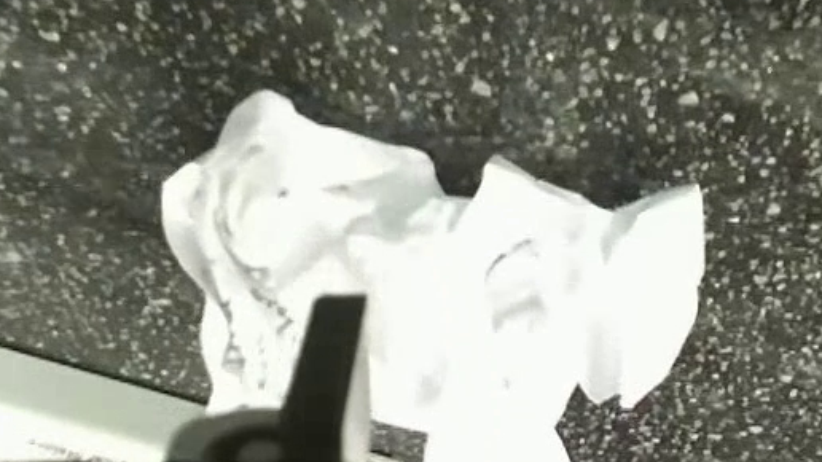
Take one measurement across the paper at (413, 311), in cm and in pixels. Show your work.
True size ~ 12.9 cm
Edges: (178, 259), (669, 369)
Size in pixels = sqrt((669 - 178)**2 + (369 - 259)**2) = 503 px
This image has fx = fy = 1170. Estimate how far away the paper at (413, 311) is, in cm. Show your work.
Distance = focal length * true size / size in pixels = 1170 * 12.9 / 503 = 30.0 cm
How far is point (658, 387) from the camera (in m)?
0.341
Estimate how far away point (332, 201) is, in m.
0.273
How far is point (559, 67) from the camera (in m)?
0.261
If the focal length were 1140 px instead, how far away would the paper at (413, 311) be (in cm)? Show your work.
Distance = focal length * true size / size in pixels = 1140 * 12.9 / 503 = 29.2 cm
